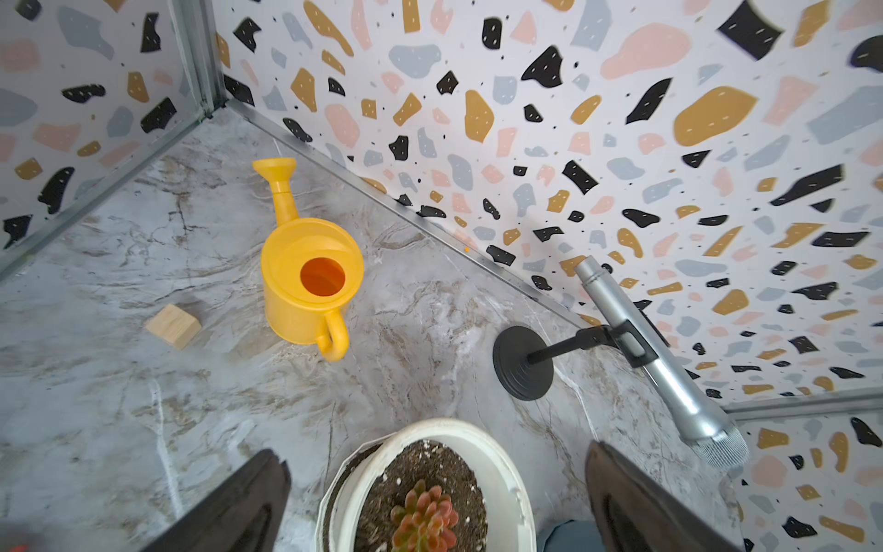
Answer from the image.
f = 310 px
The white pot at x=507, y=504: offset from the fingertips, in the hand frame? Right: 2.5 inches, then down: 7.9 inches, then forward: 4.0 inches
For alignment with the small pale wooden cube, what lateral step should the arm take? Left: 10.5 inches
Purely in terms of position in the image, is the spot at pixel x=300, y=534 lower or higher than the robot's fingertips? Lower
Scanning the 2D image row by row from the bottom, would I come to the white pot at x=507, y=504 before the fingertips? Yes
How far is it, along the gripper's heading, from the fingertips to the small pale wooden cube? 7.9 inches
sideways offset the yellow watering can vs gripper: Left: 4.8 inches
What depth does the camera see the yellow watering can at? 11.9 inches
